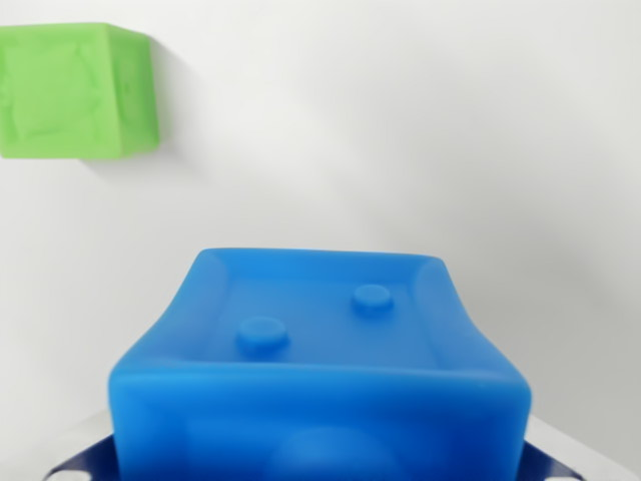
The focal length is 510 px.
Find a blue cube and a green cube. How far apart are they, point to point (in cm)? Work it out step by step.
Blue cube: pixel (375, 410), depth ≈ 6.9 cm
Green cube: pixel (78, 100), depth ≈ 21.5 cm
Offset across the image ≈ 13.8 cm
Depth offset = 21.5 − 6.9 = 14.6 cm
Straight-line distance = √(offset across the image² + depth offset²) = √(13.8² + 14.6²) = 20.1 cm
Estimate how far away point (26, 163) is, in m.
0.271
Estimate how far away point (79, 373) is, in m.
0.307
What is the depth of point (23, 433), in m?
0.320
